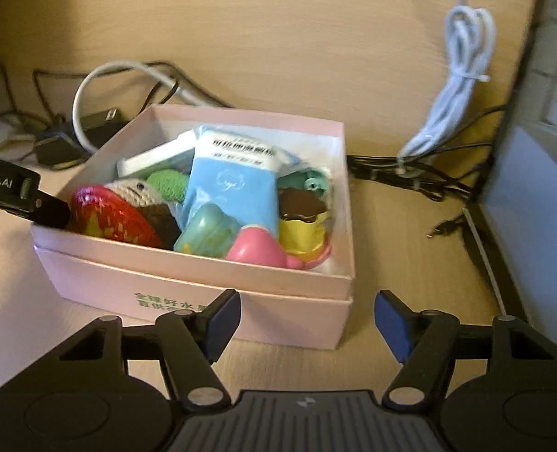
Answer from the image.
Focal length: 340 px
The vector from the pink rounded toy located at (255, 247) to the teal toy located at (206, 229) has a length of three centimetres.
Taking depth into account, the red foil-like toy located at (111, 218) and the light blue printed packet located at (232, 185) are eight centimetres apart.
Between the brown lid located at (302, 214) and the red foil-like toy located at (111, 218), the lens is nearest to the red foil-like toy.
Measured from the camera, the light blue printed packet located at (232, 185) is twenty-two centimetres away.
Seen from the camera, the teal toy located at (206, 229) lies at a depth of twenty centimetres.
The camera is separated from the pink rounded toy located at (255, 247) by nineteen centimetres.
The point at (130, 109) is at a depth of thirty-nine centimetres.
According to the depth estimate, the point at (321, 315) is nineteen centimetres from the camera.
